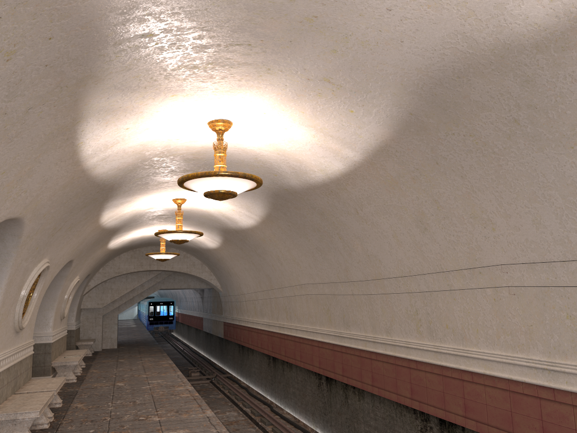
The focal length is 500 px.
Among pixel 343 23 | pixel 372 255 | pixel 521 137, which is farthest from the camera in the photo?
pixel 372 255

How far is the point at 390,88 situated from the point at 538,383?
322 centimetres

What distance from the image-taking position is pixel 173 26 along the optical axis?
366 cm

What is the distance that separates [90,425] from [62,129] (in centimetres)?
537

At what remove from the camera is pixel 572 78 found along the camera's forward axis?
3.48m

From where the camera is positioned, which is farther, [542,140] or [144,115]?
[144,115]

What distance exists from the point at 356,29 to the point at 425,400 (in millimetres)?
5085

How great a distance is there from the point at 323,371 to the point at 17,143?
25.8 feet

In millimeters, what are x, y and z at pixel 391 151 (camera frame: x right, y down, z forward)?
(1145, -719, 5565)

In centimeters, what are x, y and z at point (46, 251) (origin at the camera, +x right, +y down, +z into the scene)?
(-388, 56, 801)

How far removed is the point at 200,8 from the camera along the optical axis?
354 cm

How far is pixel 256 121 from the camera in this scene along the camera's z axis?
19.7ft

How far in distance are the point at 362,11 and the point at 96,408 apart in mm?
8396

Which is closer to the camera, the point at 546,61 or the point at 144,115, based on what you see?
the point at 546,61

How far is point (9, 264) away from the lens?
6430mm

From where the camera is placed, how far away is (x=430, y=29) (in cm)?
371

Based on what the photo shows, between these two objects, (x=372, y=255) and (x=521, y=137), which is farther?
(x=372, y=255)

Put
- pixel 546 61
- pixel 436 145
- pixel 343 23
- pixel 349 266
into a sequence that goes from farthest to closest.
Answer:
pixel 349 266 → pixel 436 145 → pixel 343 23 → pixel 546 61

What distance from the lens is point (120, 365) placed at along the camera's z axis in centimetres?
1524

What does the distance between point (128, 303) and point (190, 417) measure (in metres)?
14.1

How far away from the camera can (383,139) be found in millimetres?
5445

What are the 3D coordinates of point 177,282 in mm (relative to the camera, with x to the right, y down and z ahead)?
(-4878, 2892, 22015)

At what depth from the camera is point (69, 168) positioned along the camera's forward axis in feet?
18.4
